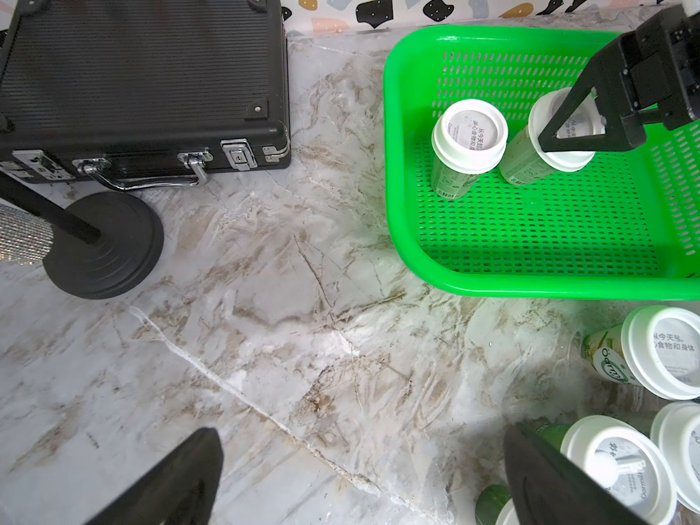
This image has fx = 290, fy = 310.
Q: To line up with the gripper, should the round black stand at x=102, y=246 travel right or left across the picture?
A: Right
Q: The green basket at x=537, y=287 is the destination. Which way should the black flat case at x=137, y=82 be pushed: left or right?
A: Right
Q: Is the black flat case at x=137, y=82 down or up from the green basket at x=537, y=287, going by the image?
A: Up
Q: Assess: does a 20 cm forward motion of the gripper take the fingertips past the green basket at x=537, y=287?
A: Yes
Q: To get the black flat case at x=137, y=82 to the round black stand at x=102, y=246, which way does it have to go in the frame: down or up?
A: Down
